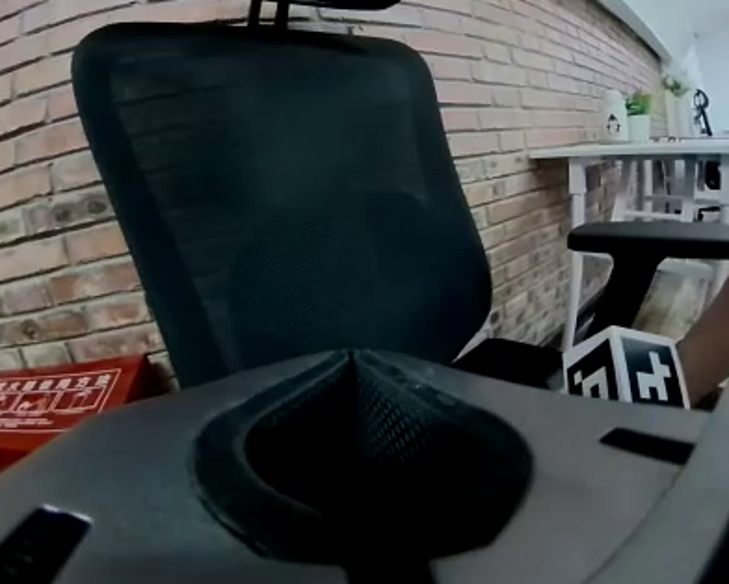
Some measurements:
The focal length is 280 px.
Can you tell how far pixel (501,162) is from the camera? Approx. 63.7 cm.
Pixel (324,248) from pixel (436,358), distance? Approx. 24.8 cm.
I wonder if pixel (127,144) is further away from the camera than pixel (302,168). No.
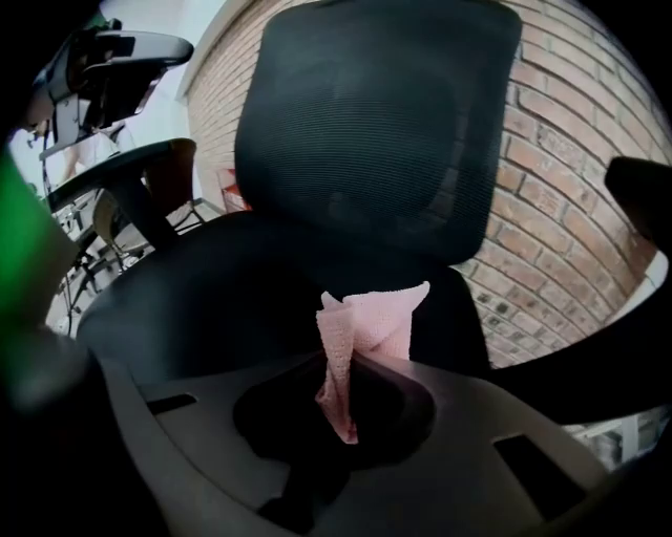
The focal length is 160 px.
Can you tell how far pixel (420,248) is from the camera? Approx. 22.7 cm.
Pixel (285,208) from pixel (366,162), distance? Approx. 16.4 cm.
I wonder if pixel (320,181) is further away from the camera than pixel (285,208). No.
